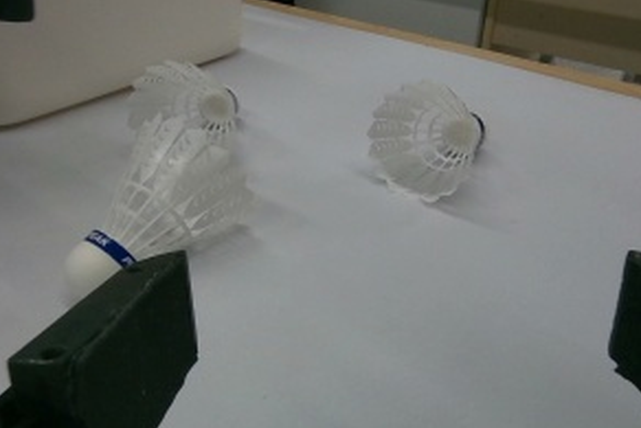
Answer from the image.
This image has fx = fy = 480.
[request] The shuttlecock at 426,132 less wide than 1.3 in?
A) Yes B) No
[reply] B
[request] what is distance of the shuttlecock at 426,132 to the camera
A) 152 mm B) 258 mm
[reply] B
